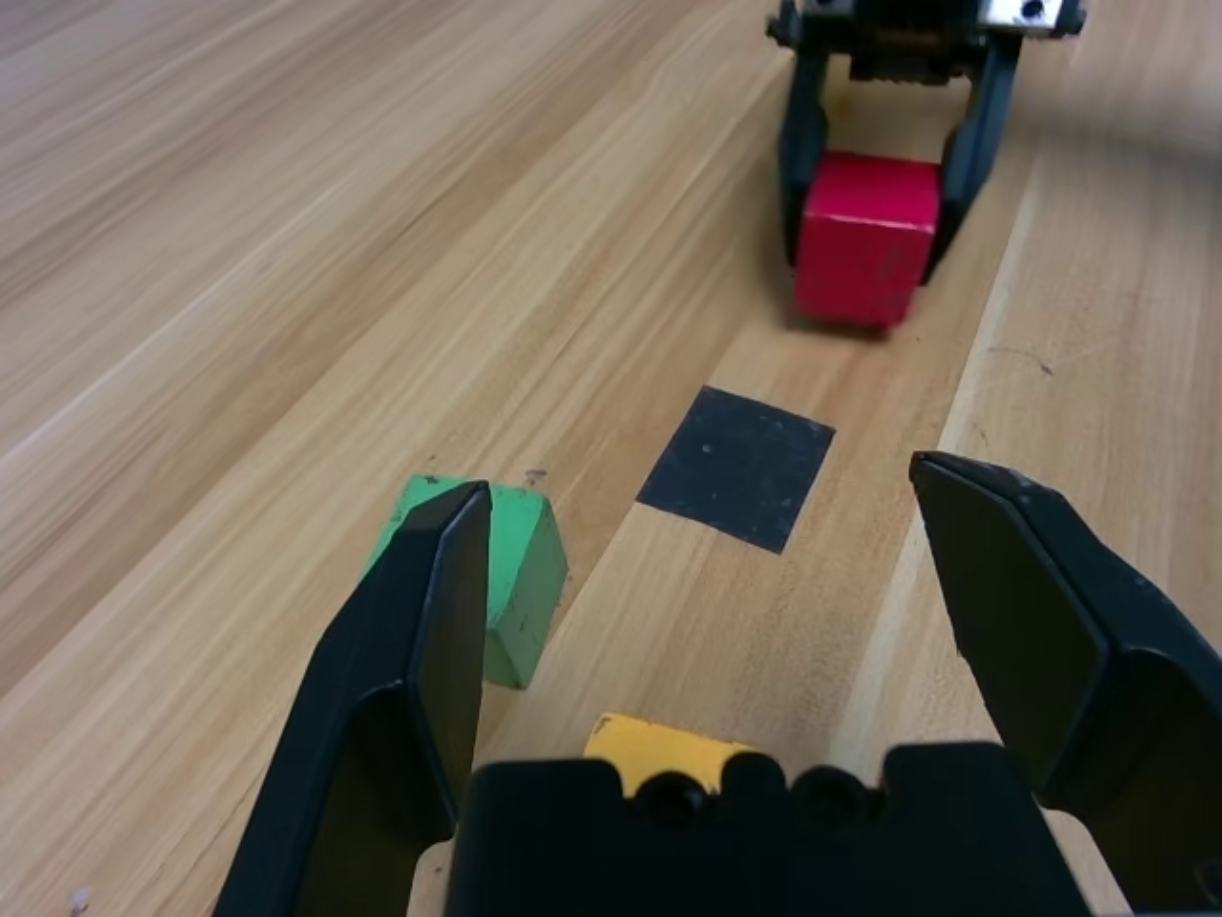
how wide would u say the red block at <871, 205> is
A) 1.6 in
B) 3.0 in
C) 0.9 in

A

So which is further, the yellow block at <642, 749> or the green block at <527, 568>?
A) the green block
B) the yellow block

A

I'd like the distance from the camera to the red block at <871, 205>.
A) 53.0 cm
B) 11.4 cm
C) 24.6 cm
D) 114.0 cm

C

